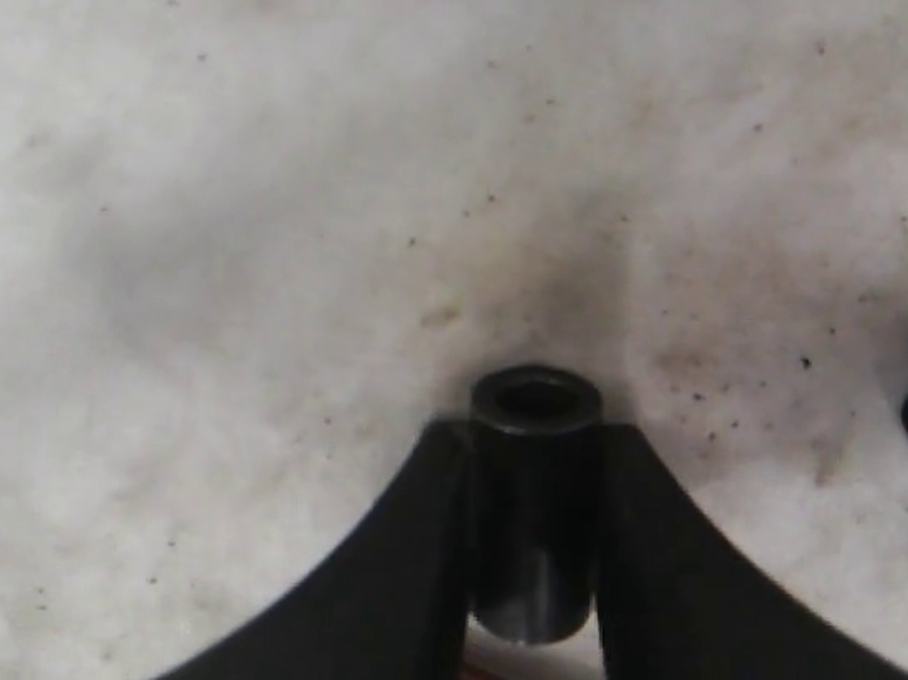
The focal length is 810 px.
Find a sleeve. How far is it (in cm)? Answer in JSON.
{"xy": [537, 509], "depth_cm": 10.3}
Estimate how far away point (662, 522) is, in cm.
8.7
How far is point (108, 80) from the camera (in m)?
0.099
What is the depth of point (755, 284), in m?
0.115
